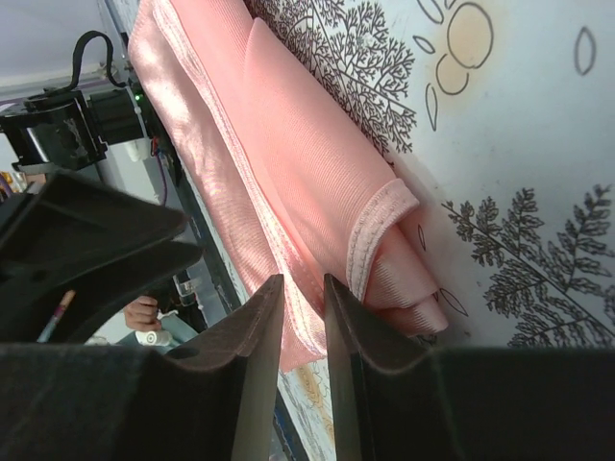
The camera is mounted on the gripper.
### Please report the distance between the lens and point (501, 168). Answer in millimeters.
71 mm

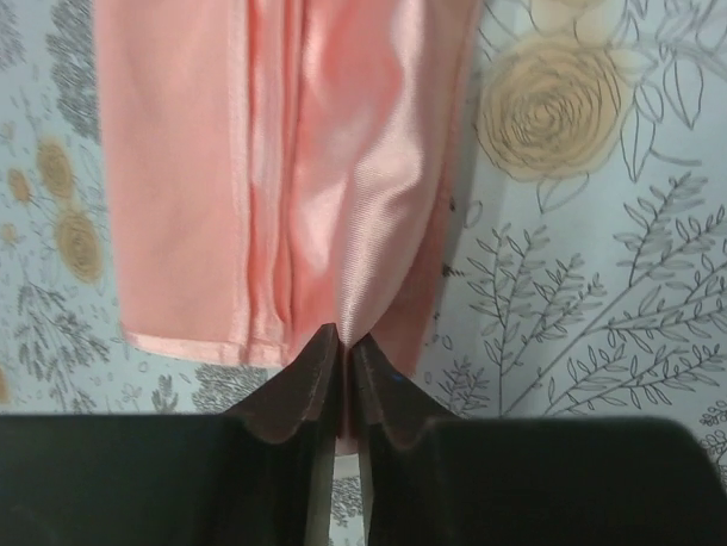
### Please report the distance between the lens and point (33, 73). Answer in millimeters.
227 mm

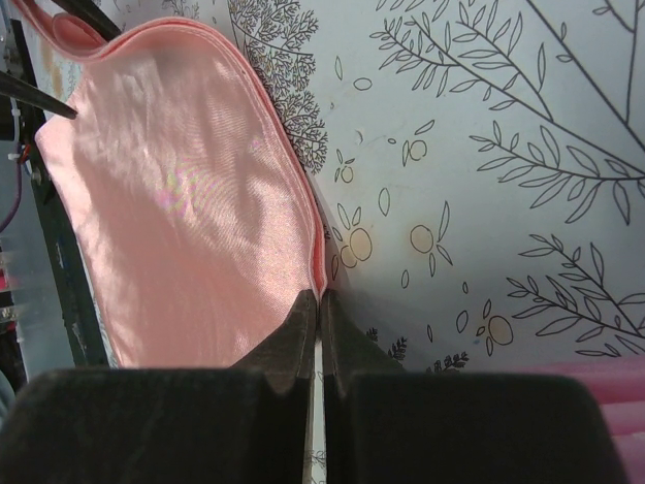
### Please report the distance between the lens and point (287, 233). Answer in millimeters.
160 mm

